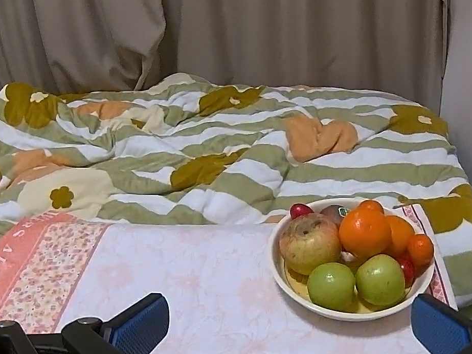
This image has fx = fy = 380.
Operator: The blotchy yellow-red apple @ [311, 241] — how wide is it in reality (inches)? Just the number.
Robot: 2.7
Operator: Between the large orange @ [365, 232] and the rumpled green-striped flowered duvet @ [190, 148], which is nearer the lens?
Robot: large orange
Operator: Give the depth of the worktop @ [231, 301] relative to the camera. Give it in inches. Just the number.
Robot: 16.8
